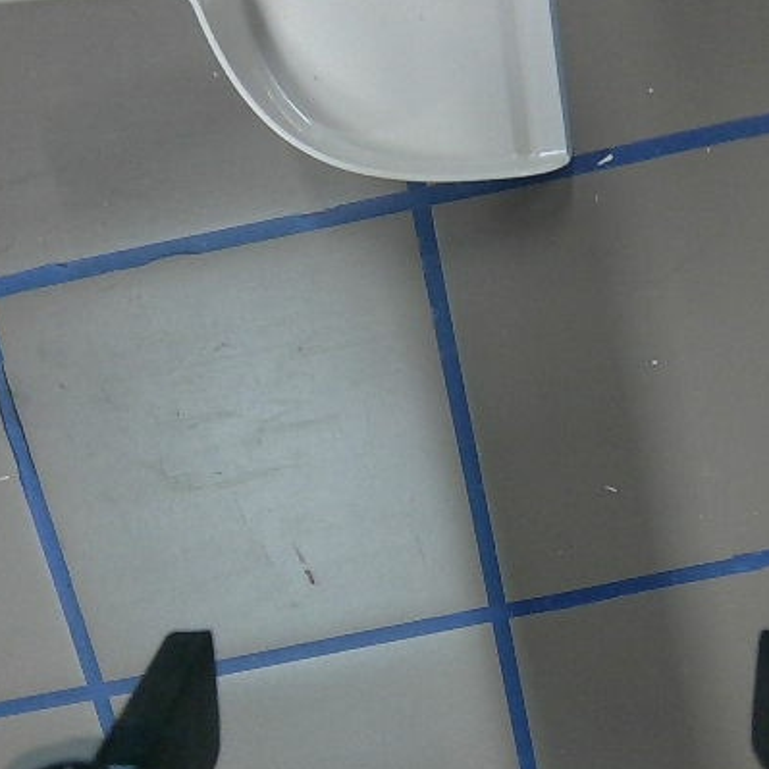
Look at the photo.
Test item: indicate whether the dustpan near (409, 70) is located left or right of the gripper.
Left, judging by the image.
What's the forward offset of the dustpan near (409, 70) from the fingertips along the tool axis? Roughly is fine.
Close to 32 cm.
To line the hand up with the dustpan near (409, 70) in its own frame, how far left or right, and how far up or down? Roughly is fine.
The gripper should go 2 cm left and 15 cm up.
